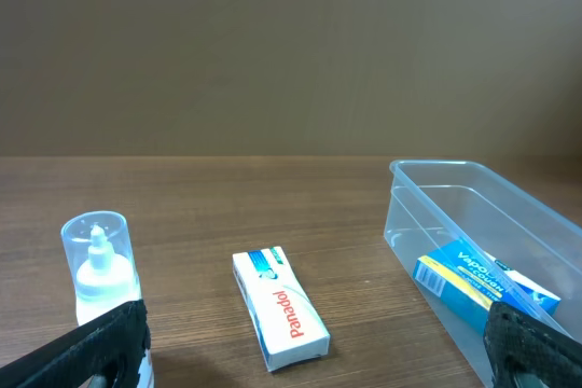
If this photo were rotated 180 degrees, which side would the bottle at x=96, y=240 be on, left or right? right
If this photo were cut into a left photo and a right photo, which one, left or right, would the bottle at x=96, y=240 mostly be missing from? right
